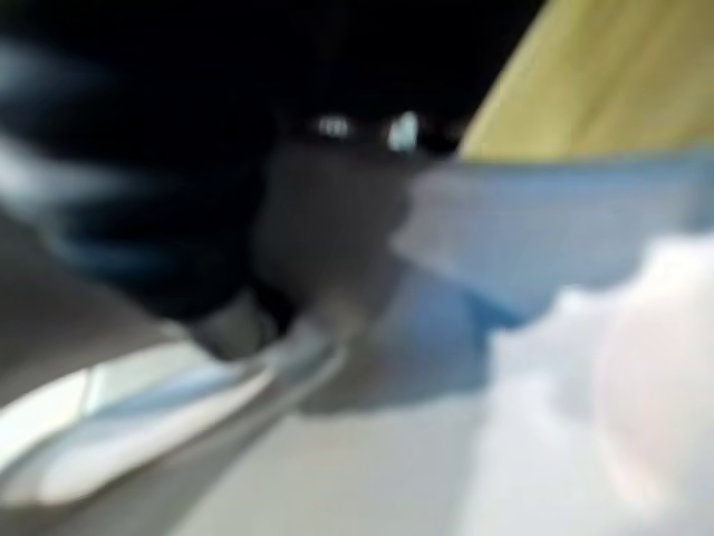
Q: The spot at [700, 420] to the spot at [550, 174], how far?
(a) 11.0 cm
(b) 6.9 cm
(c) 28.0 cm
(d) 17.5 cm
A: b
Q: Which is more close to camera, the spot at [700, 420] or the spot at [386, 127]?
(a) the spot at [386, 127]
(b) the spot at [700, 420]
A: b
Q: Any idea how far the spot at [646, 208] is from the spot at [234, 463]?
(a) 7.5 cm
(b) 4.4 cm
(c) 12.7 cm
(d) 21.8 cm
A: c
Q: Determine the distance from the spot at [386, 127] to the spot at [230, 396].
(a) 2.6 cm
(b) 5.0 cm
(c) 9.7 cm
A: c
